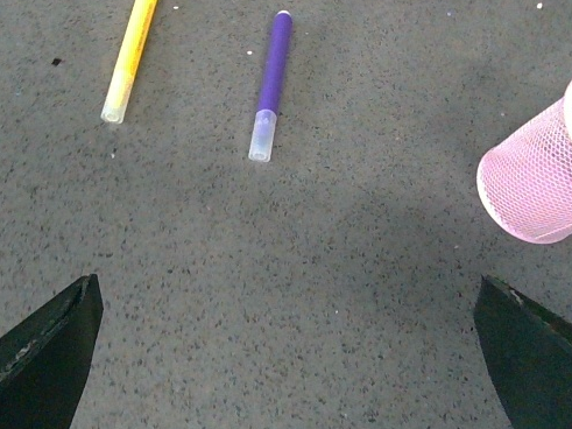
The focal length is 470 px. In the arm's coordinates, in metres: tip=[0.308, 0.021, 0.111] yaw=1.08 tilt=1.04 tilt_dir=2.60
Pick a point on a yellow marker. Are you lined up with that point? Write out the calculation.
Yellow marker: at (125, 72)
Where the gripper would land, going straight down: (219, 394)
Offset right in the image ≈ -0.077 m
Offset up in the image ≈ 0.208 m
Image right, in the arm's axes = (cos(yaw), sin(yaw)) = (cos(1.08), sin(1.08)) = (0.471, 0.882)
Image up, in the arm's axes = (-sin(yaw), cos(yaw)) = (-0.882, 0.471)
Move = offset right * image right + offset up * image up = -0.077 * (0.471, 0.882) + 0.208 * (-0.882, 0.471) = (-0.220, 0.030) m
Goal = tip + move = (0.308, 0.021) + (-0.220, 0.030) = (0.088, 0.051) m
Distance to move = sqrt((-0.220)^2 + 0.030^2) = 0.222 m
Lined up (within 0.02 m)? 0.222 >= 0.02, so no
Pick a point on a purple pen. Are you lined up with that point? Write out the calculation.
Purple pen: at (261, 142)
Where the gripper would land, going straight down: (219, 394)
Offset right in the image ≈ 0.022 m
Offset up in the image ≈ 0.160 m
Image right, in the arm's axes = (cos(yaw), sin(yaw)) = (cos(1.08), sin(1.08)) = (0.471, 0.882)
Image up, in the arm's axes = (-sin(yaw), cos(yaw)) = (-0.882, 0.471)
Move = offset right * image right + offset up * image up = 0.022 * (0.471, 0.882) + 0.160 * (-0.882, 0.471) = (-0.131, 0.095) m
Goal = tip + move = (0.308, 0.021) + (-0.131, 0.095) = (0.177, 0.116) m
Distance to move = sqrt((-0.131)^2 + 0.095^2) = 0.162 m
Lined up (within 0.02 m)? 0.162 >= 0.02, so no
